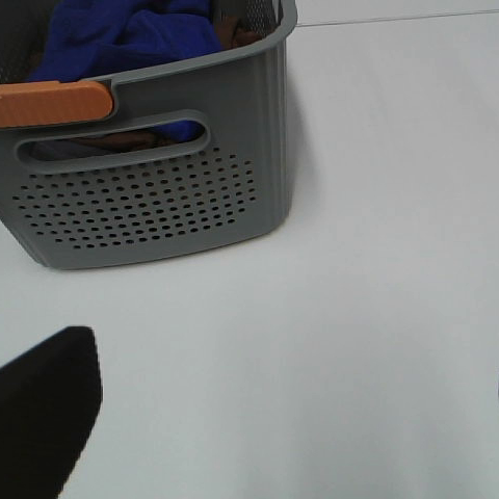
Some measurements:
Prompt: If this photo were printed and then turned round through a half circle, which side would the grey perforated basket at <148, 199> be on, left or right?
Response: right

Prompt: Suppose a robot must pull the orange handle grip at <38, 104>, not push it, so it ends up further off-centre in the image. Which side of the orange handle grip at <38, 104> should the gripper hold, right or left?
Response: left

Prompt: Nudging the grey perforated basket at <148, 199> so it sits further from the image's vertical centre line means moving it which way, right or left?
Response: left

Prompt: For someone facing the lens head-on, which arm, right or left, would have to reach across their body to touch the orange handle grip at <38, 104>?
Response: left

